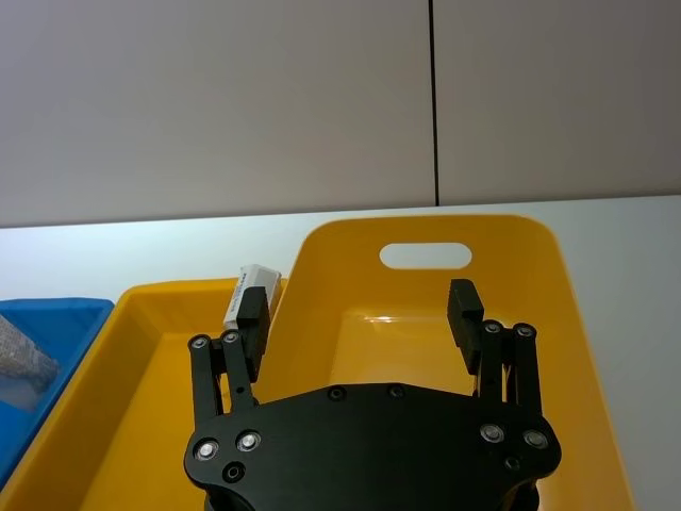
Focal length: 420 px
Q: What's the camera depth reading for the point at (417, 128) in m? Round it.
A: ~0.47m
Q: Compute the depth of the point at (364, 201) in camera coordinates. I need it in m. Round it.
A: ~0.56m
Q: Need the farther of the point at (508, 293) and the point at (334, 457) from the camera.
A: The point at (508, 293)
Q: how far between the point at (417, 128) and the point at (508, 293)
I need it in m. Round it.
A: ~0.21m
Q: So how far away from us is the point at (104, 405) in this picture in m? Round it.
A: ~0.37m
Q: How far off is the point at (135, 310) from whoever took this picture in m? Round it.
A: ~0.42m
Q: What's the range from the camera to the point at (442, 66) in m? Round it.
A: ~0.42m
